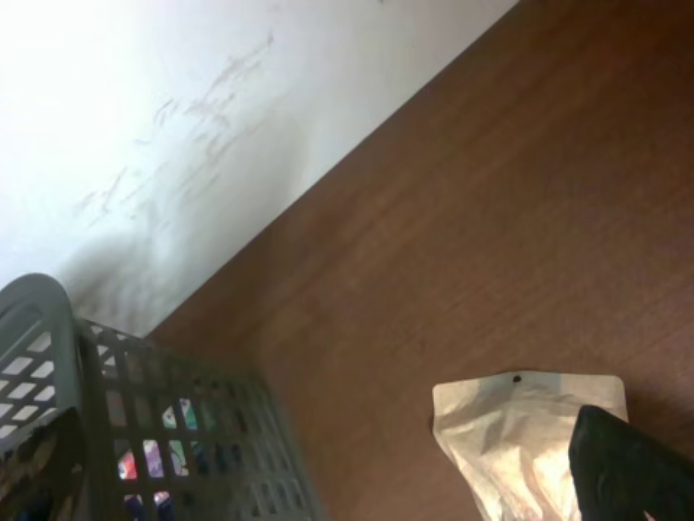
true distance the spot at 567,349 to the spot at 314,197 = 32.7 cm
range to the spot at 114,54 = 36.6 cm
the spot at 567,349 distance to camera = 39.5 cm
depth to the spot at 317,77 = 46.9 cm
the spot at 133,188 camera distance = 46.9 cm
the spot at 502,349 z distance from camera = 42.0 cm
depth at the spot at 315,78 = 47.1 cm
estimated depth of the spot at 314,197 = 57.8 cm
